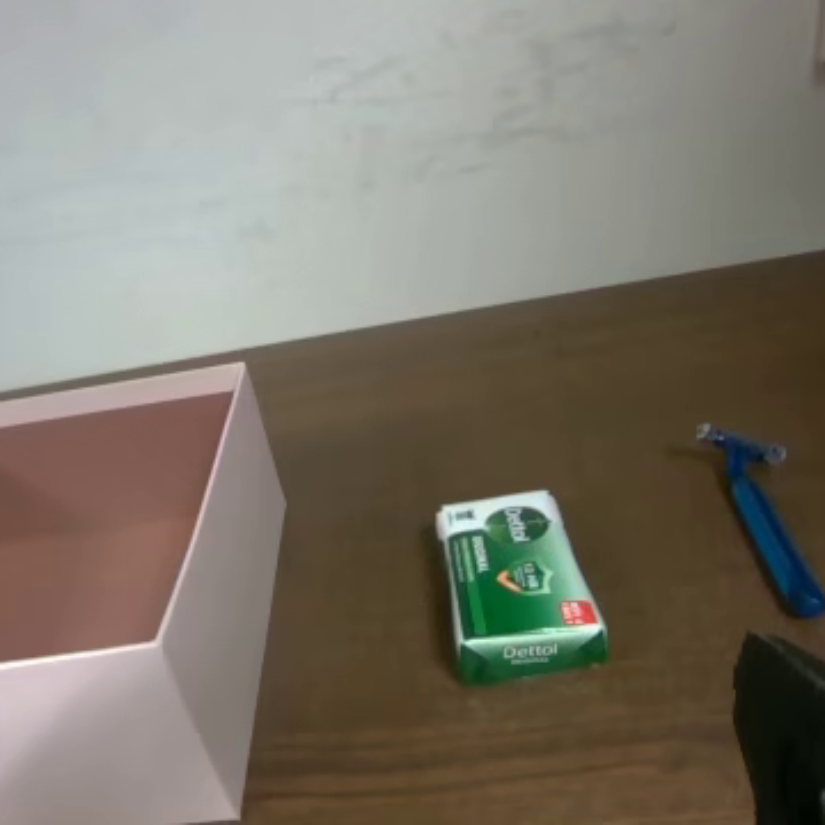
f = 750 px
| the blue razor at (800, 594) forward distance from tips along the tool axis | 17 centimetres |
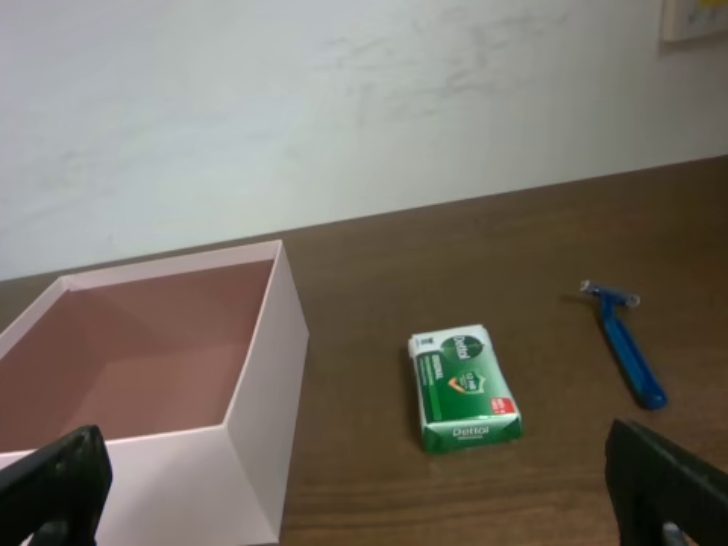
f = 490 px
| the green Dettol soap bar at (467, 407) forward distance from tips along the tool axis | 16 centimetres |
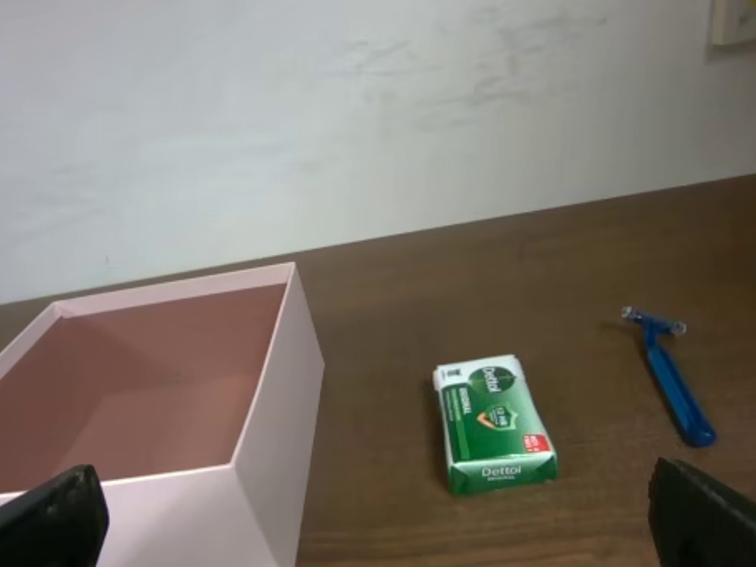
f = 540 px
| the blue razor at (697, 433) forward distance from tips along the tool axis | 16 centimetres |
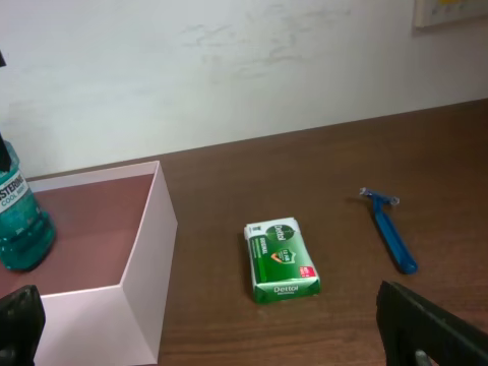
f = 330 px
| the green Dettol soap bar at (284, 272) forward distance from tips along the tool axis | 16 centimetres |
